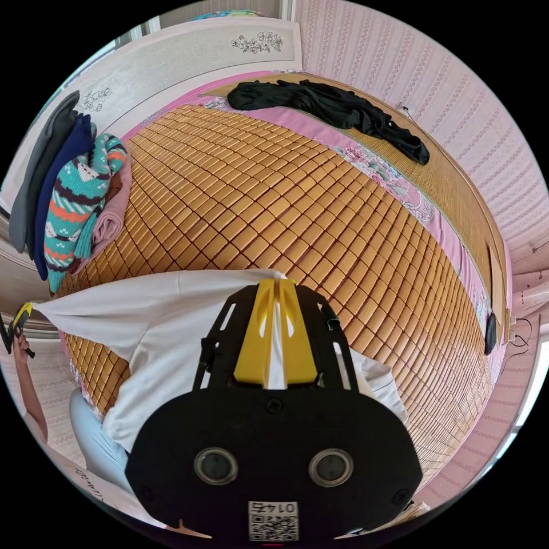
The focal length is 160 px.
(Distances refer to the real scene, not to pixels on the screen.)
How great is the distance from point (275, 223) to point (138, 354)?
32.4 cm

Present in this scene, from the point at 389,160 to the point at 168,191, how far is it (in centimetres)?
61.7

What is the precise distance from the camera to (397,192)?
31.2 centimetres

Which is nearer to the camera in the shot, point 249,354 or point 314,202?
point 249,354

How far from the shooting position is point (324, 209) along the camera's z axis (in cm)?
28.3

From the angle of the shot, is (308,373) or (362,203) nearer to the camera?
(308,373)

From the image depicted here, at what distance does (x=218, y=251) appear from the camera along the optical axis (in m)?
0.253

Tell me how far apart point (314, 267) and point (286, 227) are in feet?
0.277

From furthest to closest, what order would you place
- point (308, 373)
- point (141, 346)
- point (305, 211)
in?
point (305, 211), point (141, 346), point (308, 373)

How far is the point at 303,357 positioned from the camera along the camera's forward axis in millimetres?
65

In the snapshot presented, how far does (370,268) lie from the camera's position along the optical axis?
263mm

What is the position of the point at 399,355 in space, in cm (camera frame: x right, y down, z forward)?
(23.7, 14.5, 23.2)

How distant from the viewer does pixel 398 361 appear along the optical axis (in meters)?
0.230

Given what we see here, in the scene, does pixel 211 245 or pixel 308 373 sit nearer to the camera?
pixel 308 373

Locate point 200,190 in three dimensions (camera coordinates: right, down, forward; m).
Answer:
(-0.154, -0.183, 0.278)

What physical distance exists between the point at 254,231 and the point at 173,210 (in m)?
0.178

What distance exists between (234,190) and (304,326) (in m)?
0.295

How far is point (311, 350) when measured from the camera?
6.8cm

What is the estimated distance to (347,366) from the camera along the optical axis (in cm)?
6.1

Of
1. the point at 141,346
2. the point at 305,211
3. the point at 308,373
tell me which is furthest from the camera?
the point at 305,211

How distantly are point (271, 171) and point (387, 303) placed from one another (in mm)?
347

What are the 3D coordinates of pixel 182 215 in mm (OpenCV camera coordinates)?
(-179, -122, 264)

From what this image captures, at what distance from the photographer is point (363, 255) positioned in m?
0.267
